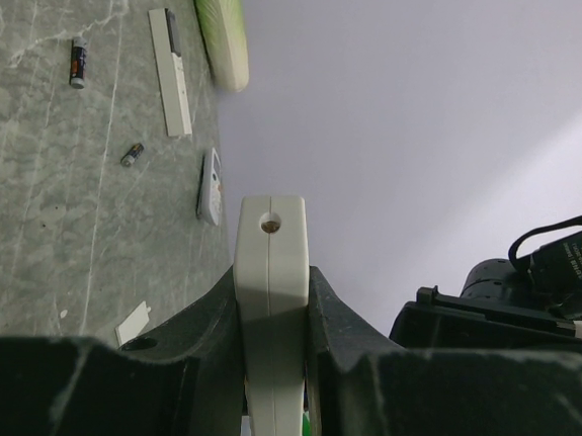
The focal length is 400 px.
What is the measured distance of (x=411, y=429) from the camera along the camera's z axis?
0.107 ft

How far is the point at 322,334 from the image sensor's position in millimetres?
85

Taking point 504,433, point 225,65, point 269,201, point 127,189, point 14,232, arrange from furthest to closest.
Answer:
point 225,65, point 127,189, point 14,232, point 269,201, point 504,433

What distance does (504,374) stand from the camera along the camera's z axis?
0.108 feet

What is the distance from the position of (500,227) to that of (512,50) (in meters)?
0.362

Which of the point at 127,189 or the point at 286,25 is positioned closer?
the point at 127,189

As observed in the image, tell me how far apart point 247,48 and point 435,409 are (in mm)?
882

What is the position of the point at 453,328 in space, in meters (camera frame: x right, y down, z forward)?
(0.098, 0.066, 0.233)

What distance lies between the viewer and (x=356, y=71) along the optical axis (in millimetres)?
813

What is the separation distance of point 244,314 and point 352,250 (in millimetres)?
724

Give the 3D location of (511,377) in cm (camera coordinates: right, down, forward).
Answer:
(1.9, 1.4, 3.3)

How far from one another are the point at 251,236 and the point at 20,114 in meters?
0.235

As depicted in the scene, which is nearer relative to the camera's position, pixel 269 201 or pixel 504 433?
pixel 504 433

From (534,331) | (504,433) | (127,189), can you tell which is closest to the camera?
(504,433)

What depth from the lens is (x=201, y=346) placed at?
75 mm

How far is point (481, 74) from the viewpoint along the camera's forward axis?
0.802m

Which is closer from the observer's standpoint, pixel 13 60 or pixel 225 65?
pixel 13 60

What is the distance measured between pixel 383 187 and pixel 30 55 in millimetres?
655

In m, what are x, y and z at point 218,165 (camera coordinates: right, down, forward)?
(-0.127, -0.092, 0.695)

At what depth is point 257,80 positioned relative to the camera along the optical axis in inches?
32.49

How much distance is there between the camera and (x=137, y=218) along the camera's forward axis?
412 millimetres

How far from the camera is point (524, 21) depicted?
2.611ft

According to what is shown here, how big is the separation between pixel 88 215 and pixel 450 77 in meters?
0.744
